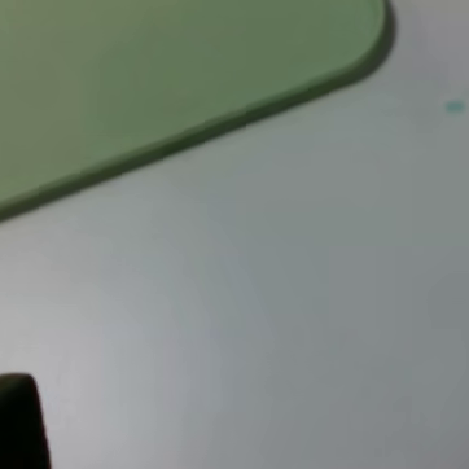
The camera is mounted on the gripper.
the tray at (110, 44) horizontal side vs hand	left
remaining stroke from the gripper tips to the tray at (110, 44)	29.8 cm
